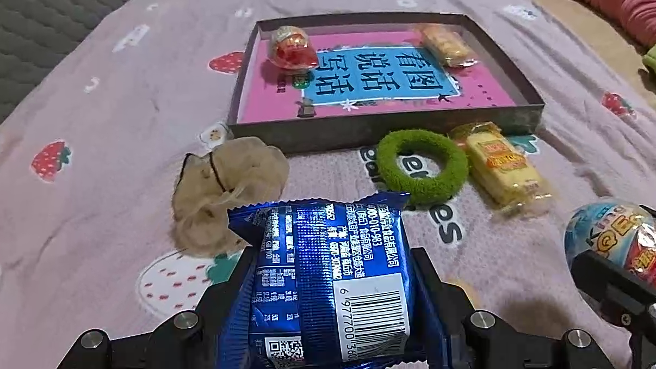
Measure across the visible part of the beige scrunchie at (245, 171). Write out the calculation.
Physical span ≈ 8.6 cm
Opposite edges: (206, 256), (246, 137)
Apparent span = √((246 − 206)² + (256 − 137)²) = 126 px
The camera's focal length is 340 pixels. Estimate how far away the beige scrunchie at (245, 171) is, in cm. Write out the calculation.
Depth = focal length × physical span / apparent span = 340 × 8.6 / 126 = 23.2 cm
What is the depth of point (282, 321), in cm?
9.2
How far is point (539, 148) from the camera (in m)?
0.285
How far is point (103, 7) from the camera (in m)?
0.657
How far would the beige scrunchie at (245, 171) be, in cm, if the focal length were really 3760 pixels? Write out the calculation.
Depth = focal length × physical span / apparent span = 3760 × 8.6 / 126 = 256.6 cm
